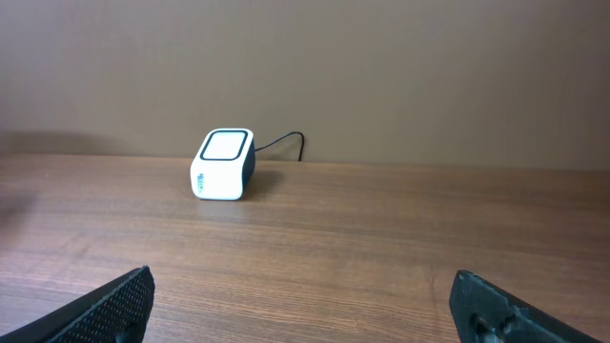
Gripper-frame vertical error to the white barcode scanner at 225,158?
The gripper should go 0.122 meters down.
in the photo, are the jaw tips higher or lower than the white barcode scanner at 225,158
In the photo, the jaw tips appear lower than the white barcode scanner at 225,158.
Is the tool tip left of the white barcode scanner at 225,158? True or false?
False.
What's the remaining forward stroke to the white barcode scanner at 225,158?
About 0.398 meters along the axis.
